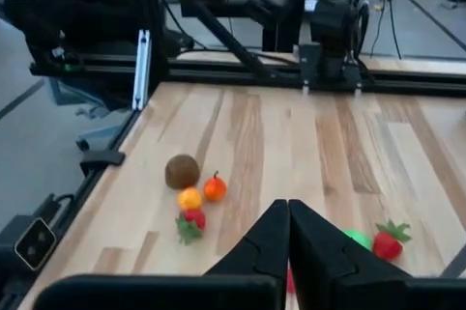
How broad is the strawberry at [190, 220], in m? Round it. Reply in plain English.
Measured across, the strawberry at [190, 220] comes to 0.03 metres.
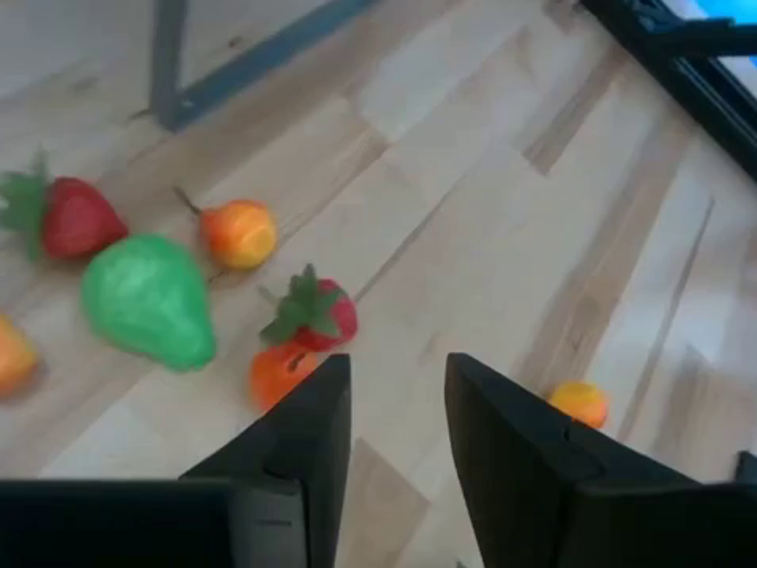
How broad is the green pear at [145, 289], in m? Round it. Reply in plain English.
Measured across, the green pear at [145, 289] comes to 0.05 metres.
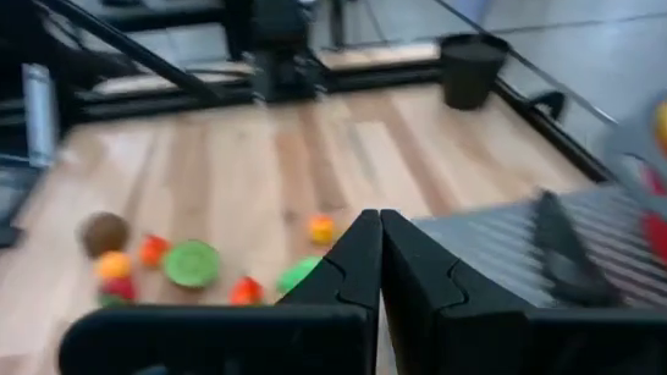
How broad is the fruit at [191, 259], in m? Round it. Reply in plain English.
Measured across, the fruit at [191, 259] comes to 0.05 metres.
